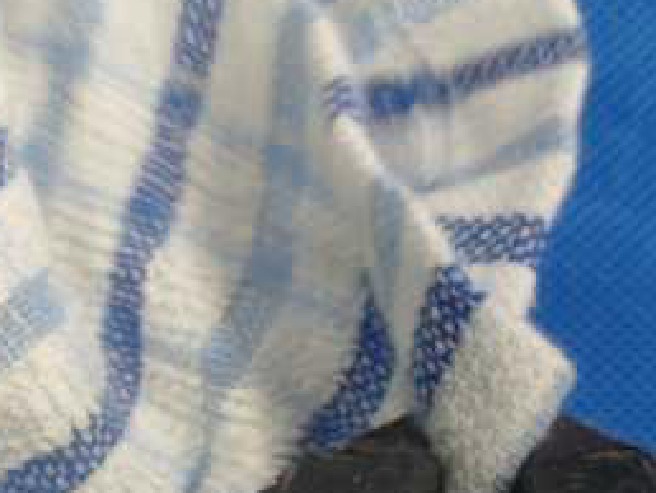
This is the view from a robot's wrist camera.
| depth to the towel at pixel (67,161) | 17cm |
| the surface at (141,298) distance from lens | 17cm |
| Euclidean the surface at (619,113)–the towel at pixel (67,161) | 6cm |
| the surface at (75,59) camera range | 17cm |
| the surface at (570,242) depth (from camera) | 18cm |
